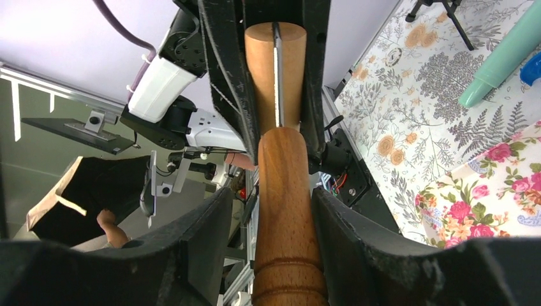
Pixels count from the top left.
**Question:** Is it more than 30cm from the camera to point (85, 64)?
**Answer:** yep

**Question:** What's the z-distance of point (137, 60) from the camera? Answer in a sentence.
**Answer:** It's roughly 72.5cm from the lens.

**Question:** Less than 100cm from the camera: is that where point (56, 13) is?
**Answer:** yep

